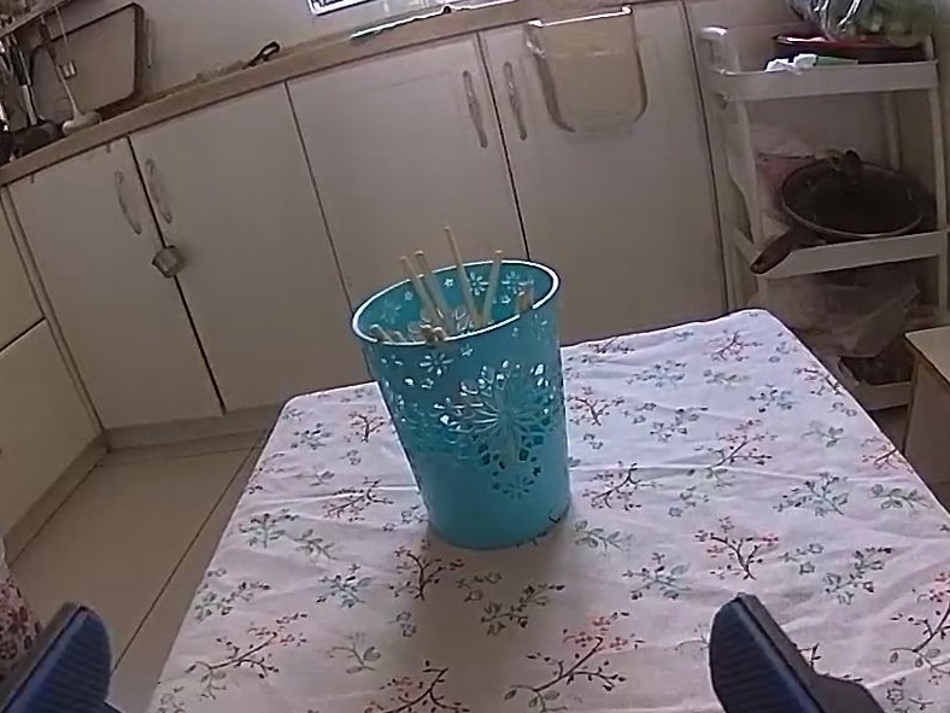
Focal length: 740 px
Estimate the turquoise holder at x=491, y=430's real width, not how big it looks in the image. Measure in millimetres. 111mm.
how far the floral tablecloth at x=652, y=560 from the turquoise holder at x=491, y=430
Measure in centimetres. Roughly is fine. 13cm.
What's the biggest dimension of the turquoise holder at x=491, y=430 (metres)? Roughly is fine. 0.20m.
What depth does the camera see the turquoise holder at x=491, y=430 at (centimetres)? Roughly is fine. 43cm.
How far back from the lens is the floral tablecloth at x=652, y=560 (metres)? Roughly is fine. 0.43m.
